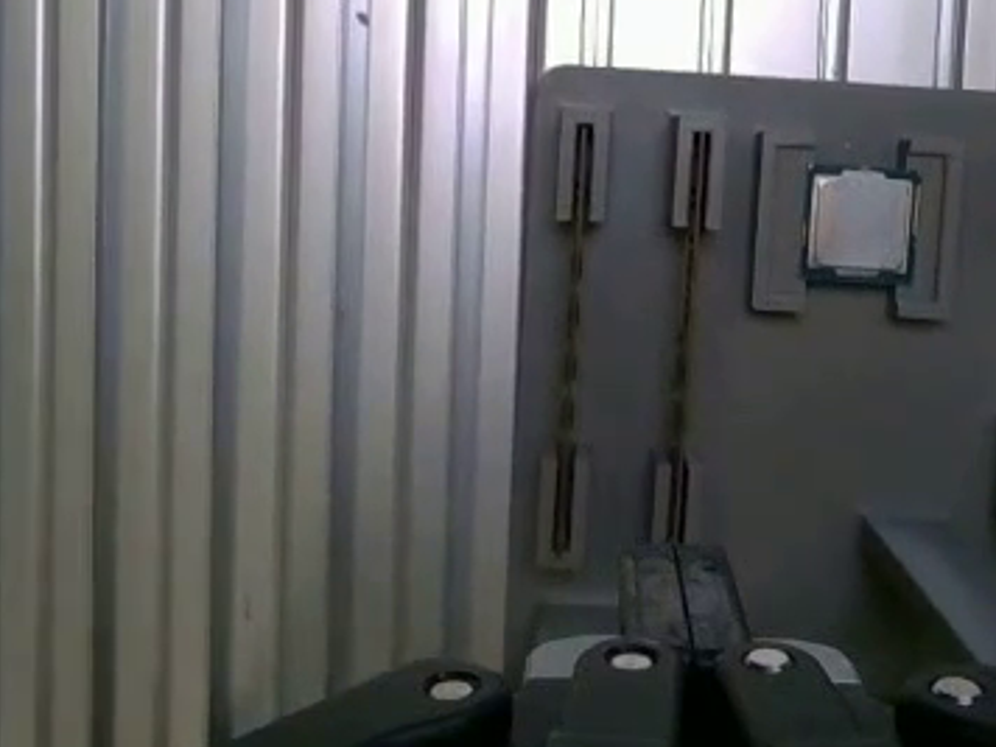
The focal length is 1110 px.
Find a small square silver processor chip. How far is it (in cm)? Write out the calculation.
Pixel: (863, 208)
Edges: (857, 279), (864, 168)
Apparent size = √((864 − 857)² + (279 − 168)²) = 111 px
True size ≈ 3.6 cm
Distance = focal length × true size ÷ apparent size = 1110 × 3.6 ÷ 111 = 36.0 cm
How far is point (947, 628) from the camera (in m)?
0.288
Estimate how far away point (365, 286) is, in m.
0.367
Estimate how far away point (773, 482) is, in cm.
36.8
